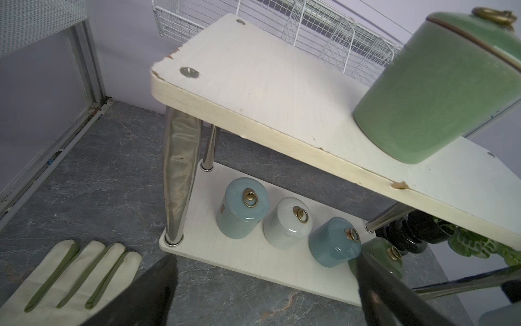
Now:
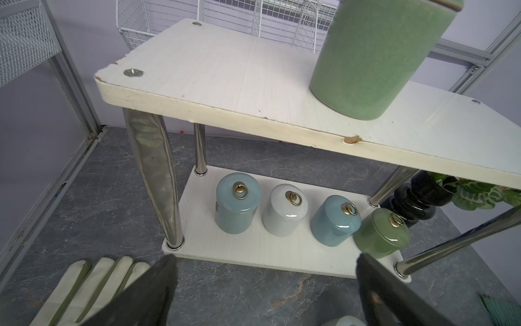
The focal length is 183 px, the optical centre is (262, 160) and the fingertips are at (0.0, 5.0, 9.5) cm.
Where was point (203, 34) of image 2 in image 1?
[248, 36]
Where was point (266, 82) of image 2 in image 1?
[315, 104]
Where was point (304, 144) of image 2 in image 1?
[349, 180]
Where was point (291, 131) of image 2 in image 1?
[342, 166]
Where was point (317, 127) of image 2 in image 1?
[368, 166]
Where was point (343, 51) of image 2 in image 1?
[402, 94]
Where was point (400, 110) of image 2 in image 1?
[438, 158]
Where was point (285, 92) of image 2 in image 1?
[333, 119]
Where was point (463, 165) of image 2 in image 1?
[494, 227]
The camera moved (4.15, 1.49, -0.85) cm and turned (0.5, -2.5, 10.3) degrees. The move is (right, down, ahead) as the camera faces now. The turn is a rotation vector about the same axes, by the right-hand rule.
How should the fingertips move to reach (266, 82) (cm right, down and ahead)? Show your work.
Same point in image 1: (315, 104)
Lens distortion: small
With the camera's turn undone = (315, 104) rotated by (-0.5, 2.5, -10.3) degrees = (313, 96)
Disparity in x = 313 - 266 = 47 px
Pixels from centre = 313 - 262 = 51 px
Depth = (focal length * move right - pixels from centre * move ahead) / disparity = (183 * 4.15 - 51 * (-0.85)) / 47 = (759.45 - (-43.35)) / 47 = 802.8 / 47 = 17.1 cm
Right of the camera ~ 0.4 cm
Down from the camera ~ -6.9 cm
From the fingertips = (right, down, depth) - fingertips = (0.4, -6.9, 17.1) - (0.0, 5.0, 9.5) = (0.4, -11.9, 7.6) cm
Between the fingers? no
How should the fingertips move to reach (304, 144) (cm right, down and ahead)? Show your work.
Same point in image 1: (349, 180)
Lens distortion: small
With the camera's turn undone = (349, 180) rotated by (-0.5, 2.5, -10.3) degrees = (361, 165)
Disparity in x = 361 - 304 = 57 px
Pixels from centre = 361 - 262 = 99 px
Depth = (focal length * move right - pixels from centre * move ahead) / disparity = (183 * 4.15 - 99 * (-0.85)) / 57 = (759.45 - (-84.15)) / 57 = 843.6 / 57 = 14.8 cm
Right of the camera = (x - centre x) * depth / focal length = (304 - 262) * 14.8 / 183 = 3.4 cm
Down from the camera = (y - centre y) * depth / focal length = (144 - 160) * 14.8 / 183 = -1.3 cm
From the fingertips = (right, down, depth) - fingertips = (3.4, -1.3, 14.8) - (0.0, 5.0, 9.5) = (3.4, -6.3, 5.3) cm
Between the fingers? no
